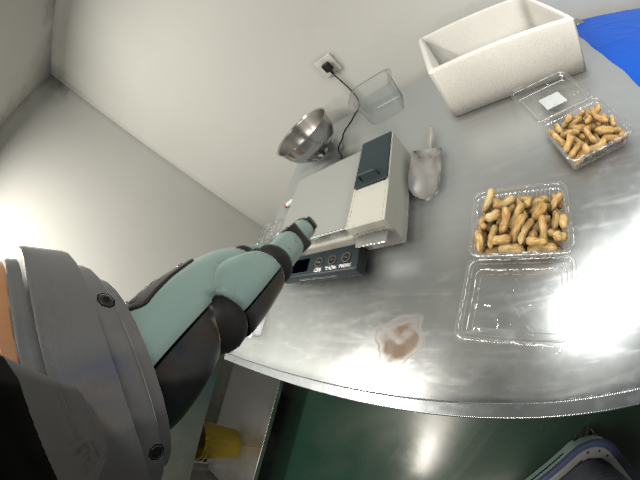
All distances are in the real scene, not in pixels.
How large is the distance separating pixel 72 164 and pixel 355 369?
1.960 metres

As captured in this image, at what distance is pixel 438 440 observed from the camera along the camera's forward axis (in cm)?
83.0

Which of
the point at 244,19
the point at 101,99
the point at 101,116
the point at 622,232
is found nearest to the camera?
the point at 622,232

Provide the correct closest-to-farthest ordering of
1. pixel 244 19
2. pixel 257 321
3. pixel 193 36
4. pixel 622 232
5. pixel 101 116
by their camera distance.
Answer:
pixel 257 321, pixel 622 232, pixel 244 19, pixel 193 36, pixel 101 116

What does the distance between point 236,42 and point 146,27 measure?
0.511m

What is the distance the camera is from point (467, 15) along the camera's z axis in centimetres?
58.9

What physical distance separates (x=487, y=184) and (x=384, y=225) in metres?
0.226

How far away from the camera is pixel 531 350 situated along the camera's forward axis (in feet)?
0.861

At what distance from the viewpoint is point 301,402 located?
4.685 ft

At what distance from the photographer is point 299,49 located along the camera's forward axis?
88.4 centimetres

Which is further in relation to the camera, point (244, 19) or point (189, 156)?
point (189, 156)

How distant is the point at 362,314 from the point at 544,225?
364mm

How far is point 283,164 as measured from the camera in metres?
1.516

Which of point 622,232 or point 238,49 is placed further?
point 238,49

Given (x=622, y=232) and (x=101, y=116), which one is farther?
(x=101, y=116)

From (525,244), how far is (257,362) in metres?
0.658

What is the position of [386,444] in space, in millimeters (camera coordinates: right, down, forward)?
(307, 946, 965)

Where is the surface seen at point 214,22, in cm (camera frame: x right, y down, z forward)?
(-43.9, -90.5, 79.9)

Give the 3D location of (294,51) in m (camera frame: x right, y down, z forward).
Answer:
(-0.103, -0.759, 0.895)

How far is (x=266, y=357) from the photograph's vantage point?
634mm

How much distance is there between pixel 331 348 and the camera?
0.514 metres

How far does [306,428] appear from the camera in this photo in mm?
1294

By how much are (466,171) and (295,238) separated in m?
0.510
